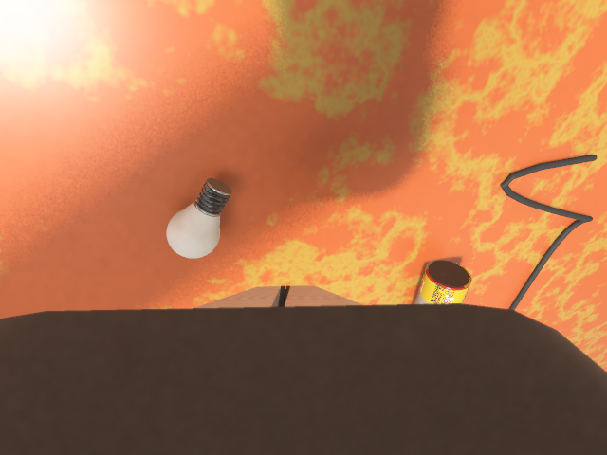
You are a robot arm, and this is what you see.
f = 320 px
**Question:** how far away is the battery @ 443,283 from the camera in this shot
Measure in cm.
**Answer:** 23.4 centimetres.

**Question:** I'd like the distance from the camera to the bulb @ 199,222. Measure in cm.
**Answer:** 15.6 centimetres.

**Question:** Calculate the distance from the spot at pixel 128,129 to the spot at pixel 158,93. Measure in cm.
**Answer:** 2.2 centimetres.

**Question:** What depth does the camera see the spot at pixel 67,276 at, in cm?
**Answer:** 17.6 centimetres.

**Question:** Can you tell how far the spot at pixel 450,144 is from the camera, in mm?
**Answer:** 199 millimetres.

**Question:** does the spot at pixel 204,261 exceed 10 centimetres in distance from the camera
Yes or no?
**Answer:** Yes.

